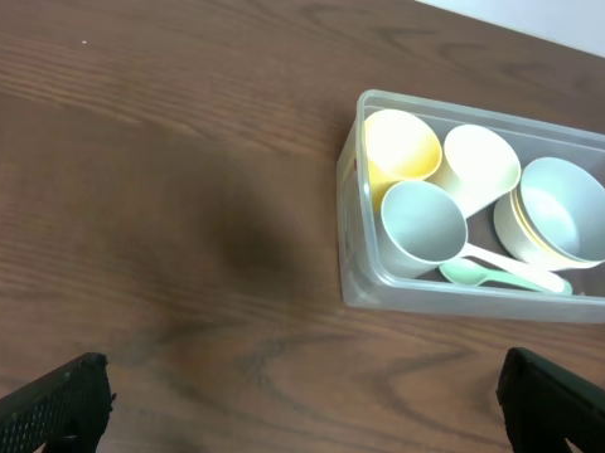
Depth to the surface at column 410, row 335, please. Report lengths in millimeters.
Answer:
It's about 378 millimeters away.
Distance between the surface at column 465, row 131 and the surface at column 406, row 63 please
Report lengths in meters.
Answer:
It's about 0.210 meters.
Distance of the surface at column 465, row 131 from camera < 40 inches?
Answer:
yes
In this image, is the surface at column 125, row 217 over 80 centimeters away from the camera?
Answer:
no
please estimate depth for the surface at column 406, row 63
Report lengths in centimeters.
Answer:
Roughly 55.4 centimeters from the viewpoint.
